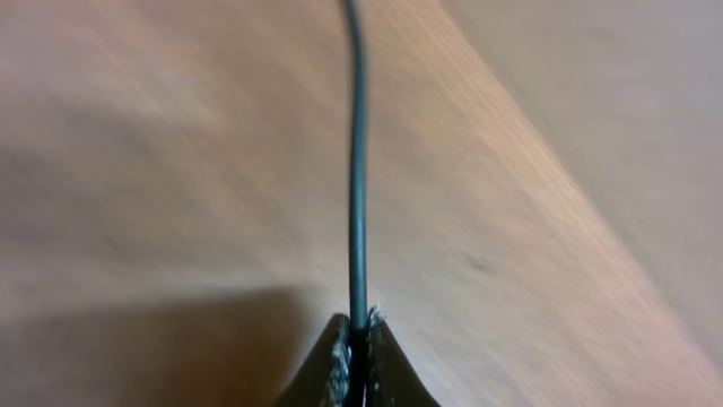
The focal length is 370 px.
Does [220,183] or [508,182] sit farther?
[508,182]

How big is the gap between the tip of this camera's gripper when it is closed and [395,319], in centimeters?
4.5

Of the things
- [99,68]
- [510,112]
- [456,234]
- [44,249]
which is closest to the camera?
[44,249]

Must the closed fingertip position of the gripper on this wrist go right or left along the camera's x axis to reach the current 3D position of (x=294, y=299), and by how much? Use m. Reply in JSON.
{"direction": "left", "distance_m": 0.022}

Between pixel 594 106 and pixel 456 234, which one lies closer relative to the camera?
pixel 456 234

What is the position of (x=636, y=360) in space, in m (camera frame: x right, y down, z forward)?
(0.150, 0.085, 0.199)

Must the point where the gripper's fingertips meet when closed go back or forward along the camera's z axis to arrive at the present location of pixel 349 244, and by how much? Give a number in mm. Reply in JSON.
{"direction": "forward", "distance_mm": 39}

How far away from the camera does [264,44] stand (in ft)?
0.490

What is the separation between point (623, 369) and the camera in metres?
0.191

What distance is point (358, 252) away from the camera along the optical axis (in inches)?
5.17

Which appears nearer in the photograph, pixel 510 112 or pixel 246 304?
pixel 246 304

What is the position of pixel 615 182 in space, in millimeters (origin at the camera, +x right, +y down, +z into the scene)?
(150, -13, 216)

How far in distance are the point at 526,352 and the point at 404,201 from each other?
0.087m

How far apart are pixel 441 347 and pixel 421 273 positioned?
3.0 cm

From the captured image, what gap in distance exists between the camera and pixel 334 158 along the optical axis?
147 millimetres

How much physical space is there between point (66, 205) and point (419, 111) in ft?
0.470

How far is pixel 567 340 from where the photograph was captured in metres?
0.178

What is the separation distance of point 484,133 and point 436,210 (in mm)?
62

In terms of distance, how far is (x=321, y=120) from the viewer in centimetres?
15.0

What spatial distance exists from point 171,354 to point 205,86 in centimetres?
8.9

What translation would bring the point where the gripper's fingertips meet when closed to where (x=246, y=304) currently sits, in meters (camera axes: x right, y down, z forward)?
(-0.035, -0.002, 0.019)

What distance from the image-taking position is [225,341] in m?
0.108

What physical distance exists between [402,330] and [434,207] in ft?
0.184

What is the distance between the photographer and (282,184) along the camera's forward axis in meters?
0.133

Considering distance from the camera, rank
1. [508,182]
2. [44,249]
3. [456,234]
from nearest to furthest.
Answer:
[44,249]
[456,234]
[508,182]

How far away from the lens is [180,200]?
0.115 metres

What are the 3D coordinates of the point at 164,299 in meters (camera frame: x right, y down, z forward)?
(-0.057, 0.027, 0.104)
